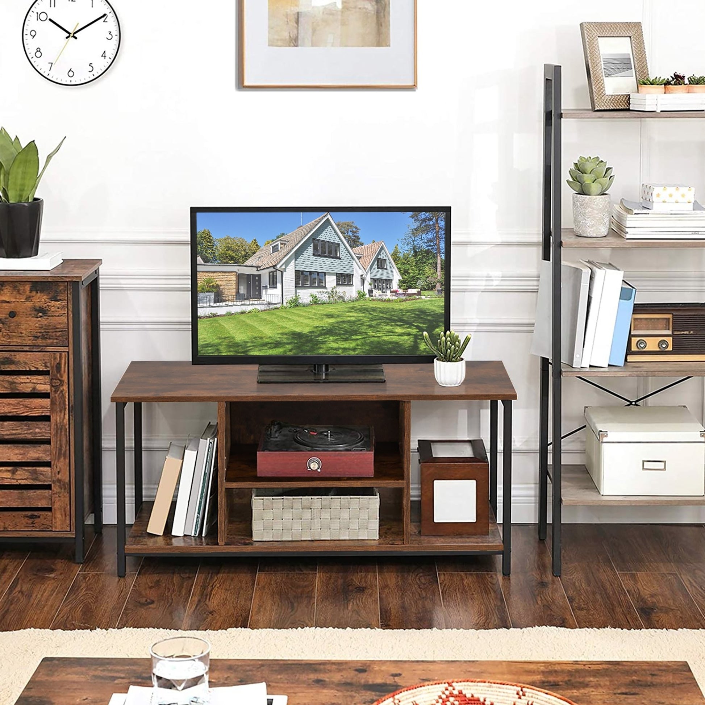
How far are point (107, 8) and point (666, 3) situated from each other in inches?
73.2

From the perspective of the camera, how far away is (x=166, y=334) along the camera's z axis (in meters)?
3.51

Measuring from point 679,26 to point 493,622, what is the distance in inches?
80.4

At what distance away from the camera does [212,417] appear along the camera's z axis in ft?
11.6

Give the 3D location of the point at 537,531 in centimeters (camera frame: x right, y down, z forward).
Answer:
(66, 64, 351)

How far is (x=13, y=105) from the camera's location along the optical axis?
3.35 metres

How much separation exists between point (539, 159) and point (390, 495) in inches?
50.2

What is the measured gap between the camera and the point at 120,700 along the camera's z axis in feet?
5.44

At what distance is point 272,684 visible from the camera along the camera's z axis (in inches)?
68.3

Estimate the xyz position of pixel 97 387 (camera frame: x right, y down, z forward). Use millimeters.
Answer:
(-870, 121, 3379)

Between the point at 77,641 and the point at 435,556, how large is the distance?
1.17 m

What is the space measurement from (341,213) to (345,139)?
13.8 inches

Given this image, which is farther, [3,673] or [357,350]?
[357,350]

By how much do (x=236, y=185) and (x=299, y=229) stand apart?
37 cm

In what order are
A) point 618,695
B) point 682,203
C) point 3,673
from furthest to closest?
point 682,203, point 3,673, point 618,695

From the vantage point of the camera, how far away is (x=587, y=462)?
11.4ft

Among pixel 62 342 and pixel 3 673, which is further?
pixel 62 342

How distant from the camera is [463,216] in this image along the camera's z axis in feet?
11.3

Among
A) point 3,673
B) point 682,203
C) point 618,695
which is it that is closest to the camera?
point 618,695

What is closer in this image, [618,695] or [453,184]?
[618,695]

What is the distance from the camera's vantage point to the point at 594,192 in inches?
121

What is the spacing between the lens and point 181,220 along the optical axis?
3430mm

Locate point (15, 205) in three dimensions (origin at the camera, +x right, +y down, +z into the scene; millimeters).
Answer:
(-1043, -453, 3057)
